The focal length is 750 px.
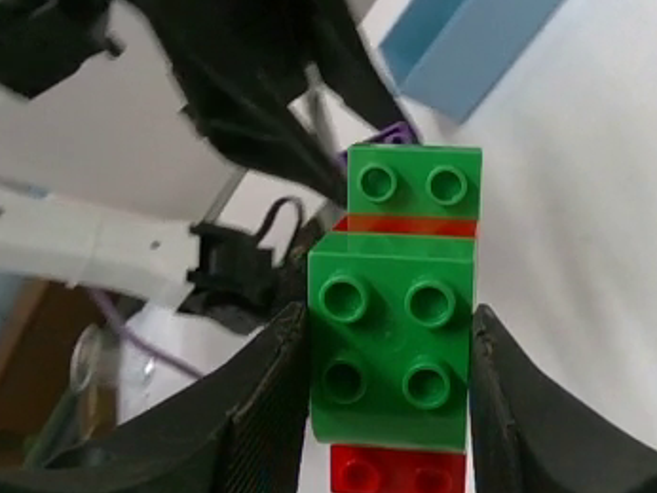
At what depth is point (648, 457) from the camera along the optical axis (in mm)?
73

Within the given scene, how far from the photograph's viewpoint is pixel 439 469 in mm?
151

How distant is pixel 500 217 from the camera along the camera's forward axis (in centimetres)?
56.6

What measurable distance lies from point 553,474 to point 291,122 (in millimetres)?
256

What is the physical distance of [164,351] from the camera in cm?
111.7

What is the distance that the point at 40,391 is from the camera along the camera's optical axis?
4.280m

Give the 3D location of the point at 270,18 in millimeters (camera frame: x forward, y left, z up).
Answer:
(338, 25, 103)

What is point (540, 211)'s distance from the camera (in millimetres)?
531

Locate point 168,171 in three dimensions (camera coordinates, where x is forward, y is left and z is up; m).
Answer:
(1.041, 0.214, 0.102)

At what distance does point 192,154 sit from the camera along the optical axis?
1.024m

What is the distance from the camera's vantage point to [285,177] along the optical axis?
1.115 feet

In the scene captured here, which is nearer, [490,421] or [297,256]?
[490,421]

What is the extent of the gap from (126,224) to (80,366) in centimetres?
51.5

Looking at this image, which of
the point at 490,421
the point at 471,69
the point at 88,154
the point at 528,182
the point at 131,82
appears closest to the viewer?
the point at 490,421

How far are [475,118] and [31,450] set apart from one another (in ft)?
13.928

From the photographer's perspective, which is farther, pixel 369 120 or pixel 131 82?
pixel 131 82

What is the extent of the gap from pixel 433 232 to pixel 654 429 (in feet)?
1.014

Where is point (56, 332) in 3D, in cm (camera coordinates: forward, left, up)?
(403.2, 138.8, -44.4)

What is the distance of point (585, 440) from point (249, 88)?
25.1 centimetres

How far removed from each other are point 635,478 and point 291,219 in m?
0.813

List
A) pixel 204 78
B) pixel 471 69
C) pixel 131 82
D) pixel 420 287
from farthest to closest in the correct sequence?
1. pixel 131 82
2. pixel 471 69
3. pixel 204 78
4. pixel 420 287

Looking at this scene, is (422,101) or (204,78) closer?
(204,78)

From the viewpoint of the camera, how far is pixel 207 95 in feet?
1.085
